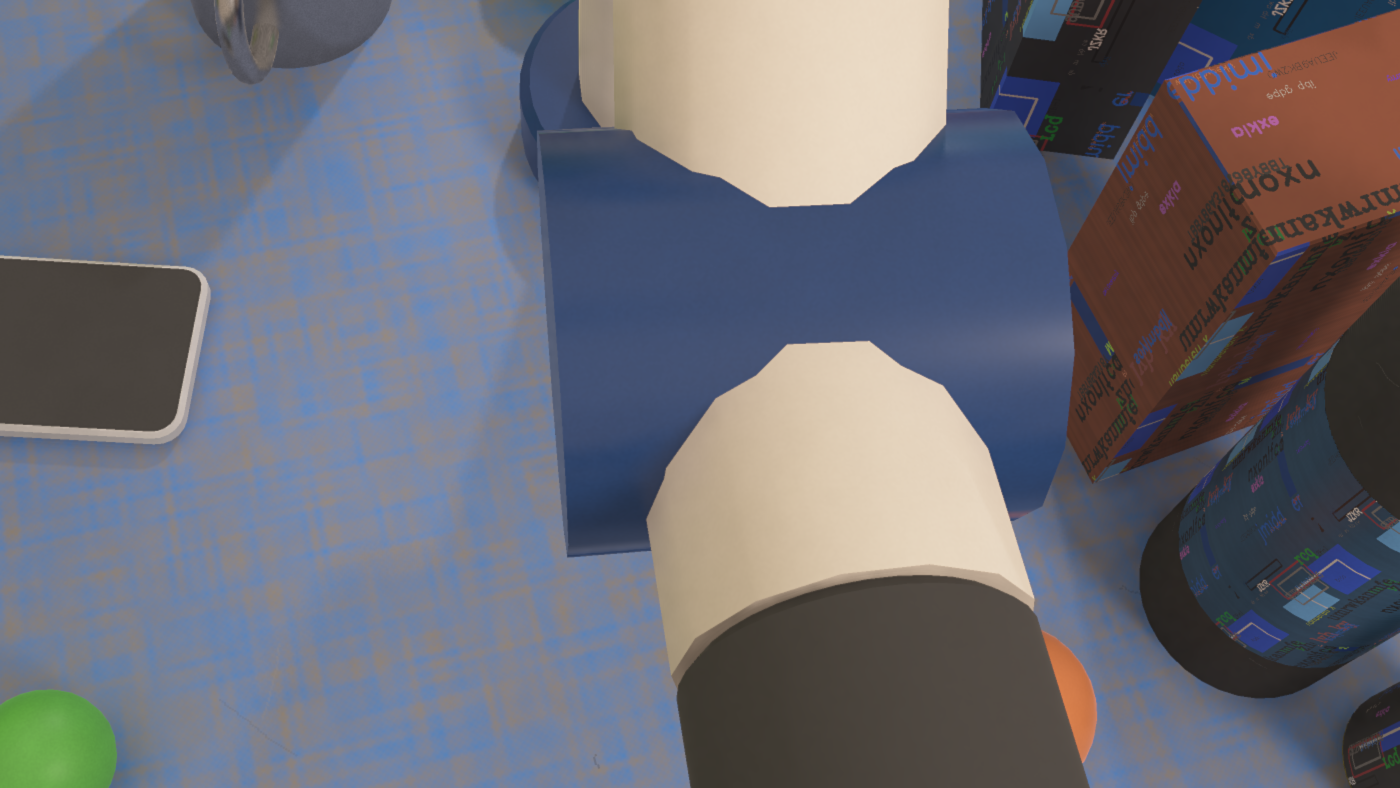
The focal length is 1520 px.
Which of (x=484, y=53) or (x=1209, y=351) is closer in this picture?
(x=1209, y=351)

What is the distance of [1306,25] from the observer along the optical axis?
0.567 metres

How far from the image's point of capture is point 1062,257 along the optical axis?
264mm

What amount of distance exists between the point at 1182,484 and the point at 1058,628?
0.077 metres

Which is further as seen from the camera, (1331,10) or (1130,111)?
(1130,111)

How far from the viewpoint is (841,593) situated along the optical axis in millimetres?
233

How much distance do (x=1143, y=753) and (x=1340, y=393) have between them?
0.170m

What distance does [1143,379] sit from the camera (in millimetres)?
499

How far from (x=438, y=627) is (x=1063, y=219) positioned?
0.960ft

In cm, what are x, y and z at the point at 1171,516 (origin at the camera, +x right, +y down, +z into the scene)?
(16.4, 4.3, 52.8)

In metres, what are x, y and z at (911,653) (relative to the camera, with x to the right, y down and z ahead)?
(0.032, 0.039, 0.227)

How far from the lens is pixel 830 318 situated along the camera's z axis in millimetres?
260

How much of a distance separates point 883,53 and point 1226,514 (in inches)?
10.30

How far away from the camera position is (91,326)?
0.548 meters

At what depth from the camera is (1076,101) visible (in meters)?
0.590

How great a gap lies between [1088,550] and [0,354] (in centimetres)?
39.5

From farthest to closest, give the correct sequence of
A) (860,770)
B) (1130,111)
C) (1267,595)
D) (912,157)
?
(1130,111)
(1267,595)
(912,157)
(860,770)

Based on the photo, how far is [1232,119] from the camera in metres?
0.429

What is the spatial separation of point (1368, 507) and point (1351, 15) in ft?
0.770

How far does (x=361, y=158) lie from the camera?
23.48 inches

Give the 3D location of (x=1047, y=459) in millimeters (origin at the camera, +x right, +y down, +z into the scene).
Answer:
(63, 12, 275)

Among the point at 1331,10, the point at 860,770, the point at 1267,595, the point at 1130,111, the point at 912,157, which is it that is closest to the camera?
the point at 860,770
